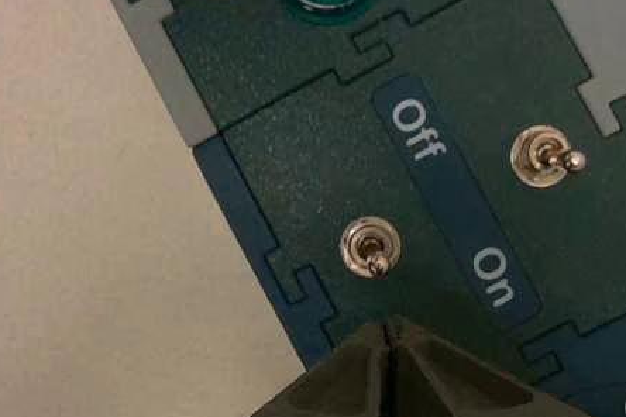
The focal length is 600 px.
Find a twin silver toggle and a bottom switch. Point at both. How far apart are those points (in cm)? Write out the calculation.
Twin silver toggle: pixel (540, 157), depth ≈ 16.3 cm
Bottom switch: pixel (372, 247), depth ≈ 16.7 cm
Gap across the image ≈ 5.2 cm
Depth gap = 16.7 - 16.3 = 0.4 cm
Distance = √(gap across the image² + depth gap²) = √(5.2² + 0.4²) = 5.2 cm
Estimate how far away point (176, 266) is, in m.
0.173
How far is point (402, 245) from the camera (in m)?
0.167
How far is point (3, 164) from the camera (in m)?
0.178
